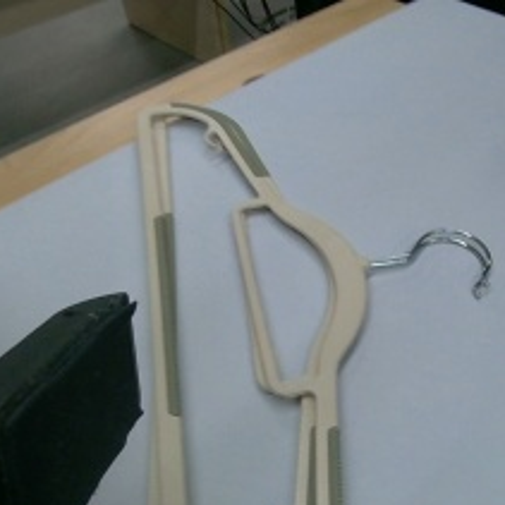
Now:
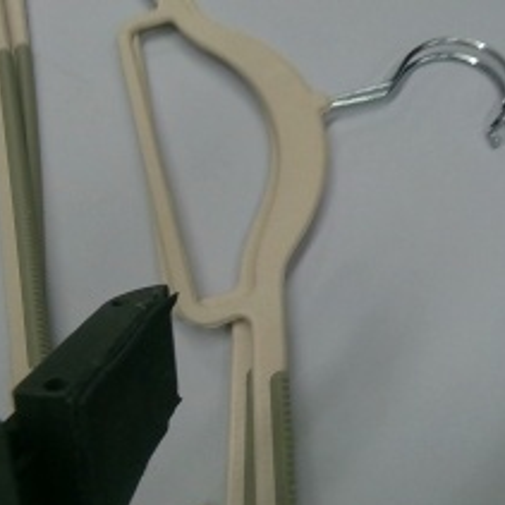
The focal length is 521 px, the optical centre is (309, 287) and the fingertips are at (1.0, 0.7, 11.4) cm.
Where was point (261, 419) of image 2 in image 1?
[320, 457]
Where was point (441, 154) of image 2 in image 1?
[442, 301]
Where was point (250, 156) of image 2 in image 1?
[316, 293]
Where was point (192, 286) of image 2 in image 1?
[277, 371]
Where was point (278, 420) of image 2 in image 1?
[332, 456]
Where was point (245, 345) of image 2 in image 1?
[311, 411]
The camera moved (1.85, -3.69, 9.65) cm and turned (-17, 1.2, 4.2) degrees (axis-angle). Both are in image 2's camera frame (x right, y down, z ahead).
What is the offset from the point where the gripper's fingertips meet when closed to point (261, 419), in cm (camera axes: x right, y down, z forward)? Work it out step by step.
In image 1: (320, 457)
Lens distortion: small
With the camera's turn undone = (320, 457) rotated by (17, -1.2, -4.2) degrees = (315, 296)
Disparity in y = 296 - 419 = -123 px
Pixels from centre = 296 - 287 = 9 px
Depth = (focal length * move down - pixels from centre * move ahead) / disparity = (521 * (-3.69) - 9 * 9.65) / (-123) = (-1922.49 - 86.85) / (-123) = -2009.34 / (-123) = 16.3 cm
Right of the camera = (x - centre x) * depth / focal length = (261 - 309) * 16.3 / 521 = -1.5 cm
Down from the camera = (y - centre y) * depth / focal length = (419 - 287) * 16.3 / 521 = 4.1 cm
Offset = (right, down, depth) - fingertips = (-1.5, 4.1, 16.3) - (1.0, 0.7, 11.4) = (-2.5, 3.4, 4.9) cm
Between the fingers? no
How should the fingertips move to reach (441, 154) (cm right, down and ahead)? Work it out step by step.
In image 1: (442, 301)
Lens distortion: small
With the camera's turn undone = (442, 301) rotated by (17, -1.2, -4.2) degrees = (430, 133)
Disparity in y = 133 - 154 = -21 px
Pixels from centre = 133 - 287 = -154 px
Depth = (focal length * move down - pixels from centre * move ahead) / disparity = (521 * (-3.69) - (-154) * 9.65) / (-21) = (-1922.49 - (-1486.1)) / (-21) = -436.39 / (-21) = 20.8 cm
Right of the camera = (x - centre x) * depth / focal length = (441 - 309) * 20.8 / 521 = 5.3 cm
Down from the camera = (y - centre y) * depth / focal length = (154 - 287) * 20.8 / 521 = -5.3 cm
Offset = (right, down, depth) - fingertips = (5.3, -5.3, 20.8) - (1.0, 0.7, 11.4) = (4.3, -6.0, 9.4) cm
Between the fingers? no
